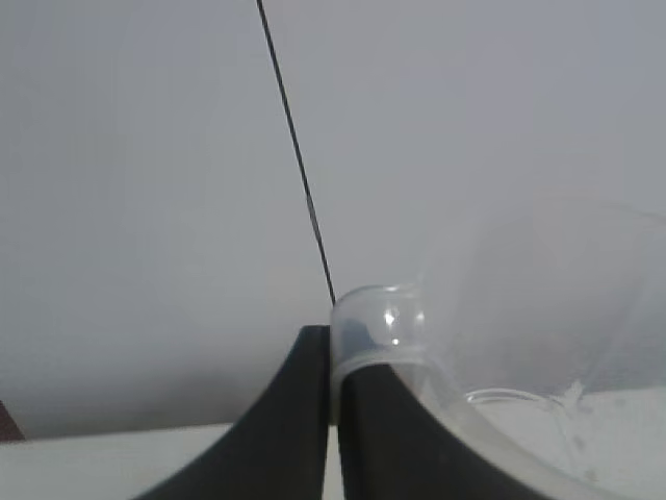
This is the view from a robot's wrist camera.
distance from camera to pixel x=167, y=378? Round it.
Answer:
Measured from the camera, pixel x=167, y=378 is 0.59 meters away.
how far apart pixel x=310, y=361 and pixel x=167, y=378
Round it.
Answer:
Pixel x=310, y=361 and pixel x=167, y=378 sit about 0.54 meters from each other.
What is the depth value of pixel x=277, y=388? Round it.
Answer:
The camera is separated from pixel x=277, y=388 by 0.09 meters.
